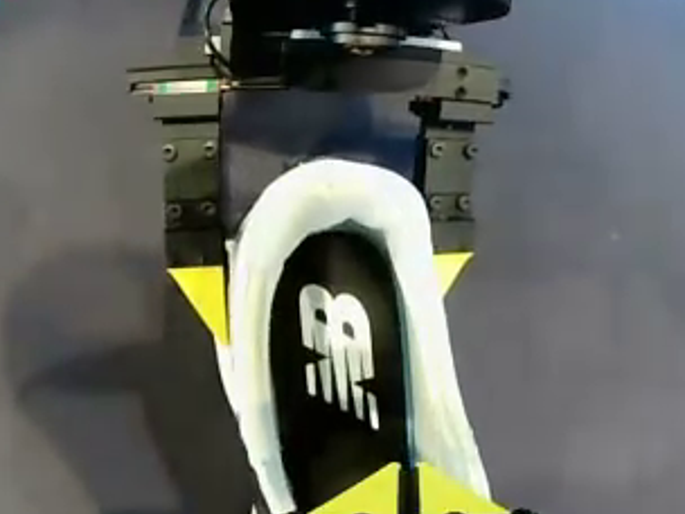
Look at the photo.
### Can you measure the surface at (x=167, y=458) to the black insole at (x=336, y=366), in m? Roughly is fine. Answer in a sentence.
I get 0.10 meters.

### Can you measure the surface at (x=395, y=107) to the surface at (x=629, y=217), in m? Roughly is fine. Answer in a sentence.
I get 0.17 meters.

### Can you measure the surface at (x=614, y=375) to the surface at (x=541, y=156), in m? Roughly is fine. Answer in a sentence.
I get 0.14 meters.

### Can you measure the surface at (x=573, y=264) to the surface at (x=553, y=204), in m? Roughly is fine. Answer in a sentence.
I get 0.04 meters.

